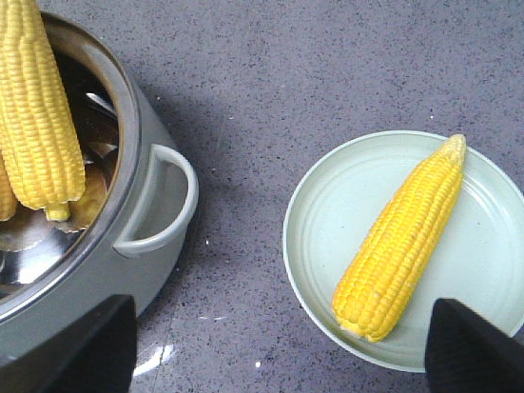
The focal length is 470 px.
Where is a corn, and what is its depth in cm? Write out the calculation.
Location: (376, 287)
Edges: (379, 217), (433, 249)
Size in pixels = √((433 - 379)² + (249 - 217)²) = 63 px
True size ≈ 4.6 cm
Distance from the camera = focal length · true size / size in pixels = 470 · 4.6 / 63 = 34.3 cm
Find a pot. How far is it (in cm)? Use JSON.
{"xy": [125, 254], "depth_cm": 28.8}
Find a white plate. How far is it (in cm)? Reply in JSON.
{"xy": [486, 262], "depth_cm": 38.3}
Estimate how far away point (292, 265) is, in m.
0.374
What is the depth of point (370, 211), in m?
0.408
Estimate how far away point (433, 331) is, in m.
0.118
